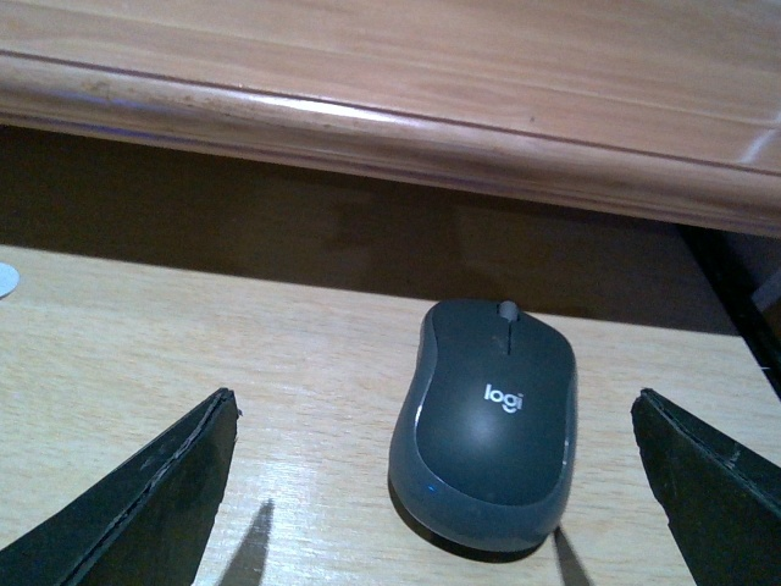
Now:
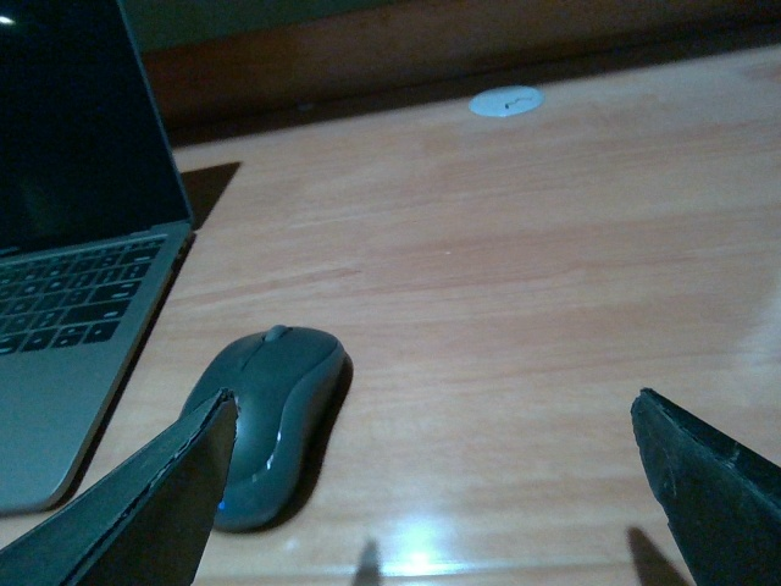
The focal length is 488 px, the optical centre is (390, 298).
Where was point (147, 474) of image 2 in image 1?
on the gripper
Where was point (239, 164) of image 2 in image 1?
out of view
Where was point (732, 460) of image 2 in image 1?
on the gripper
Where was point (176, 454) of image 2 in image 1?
on the gripper
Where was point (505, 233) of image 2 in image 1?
out of view
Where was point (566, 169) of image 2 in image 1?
out of view
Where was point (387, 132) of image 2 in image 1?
out of view
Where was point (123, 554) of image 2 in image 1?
on the gripper
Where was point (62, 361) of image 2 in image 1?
out of view
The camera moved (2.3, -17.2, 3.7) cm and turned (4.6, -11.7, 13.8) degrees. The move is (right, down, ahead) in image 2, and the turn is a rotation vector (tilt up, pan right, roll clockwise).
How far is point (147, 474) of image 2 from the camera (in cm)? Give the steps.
Match in image 1: it moves with the camera, so can't triangulate
Depth by eye ≈ 7.3 cm
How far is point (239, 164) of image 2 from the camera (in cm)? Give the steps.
Match in image 1: out of view, so can't triangulate
Depth by eye ≈ 44.8 cm
